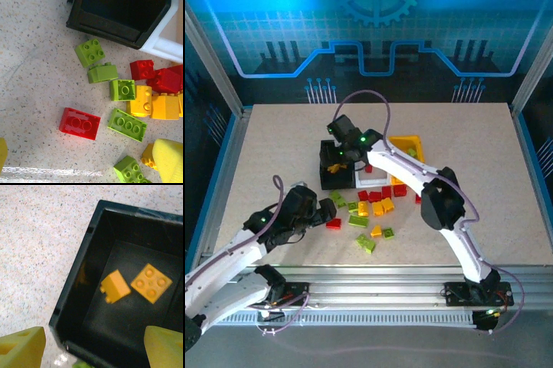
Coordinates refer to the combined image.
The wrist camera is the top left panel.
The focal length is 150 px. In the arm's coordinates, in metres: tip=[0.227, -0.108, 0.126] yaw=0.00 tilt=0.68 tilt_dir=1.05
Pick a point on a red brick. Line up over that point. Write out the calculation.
Red brick: at (79, 123)
Going straight down, the gripper lands at: (47, 125)
Gap right in the image ≈ 0.038 m
Gap up in the image ≈ 0.003 m
Image right, in the arm's axes = (cos(yaw), sin(yaw)) = (cos(0.00), sin(0.00)) = (1.000, 0.000)
Image up, in the arm's axes = (-sin(yaw), cos(yaw)) = (0.000, 1.000)
Move = gap right × image right + gap up × image up = 0.038 × (1.000, 0.000) + 0.003 × (0.000, 1.000) = (0.038, 0.003) m
New position = tip + move = (0.227, -0.108) + (0.038, 0.003) = (0.265, -0.105) m
Length of the move = √(0.038² + 0.003²) = 0.038 m
Lined up already (within 0.02 m)? 0.038 ≥ 0.02, so no
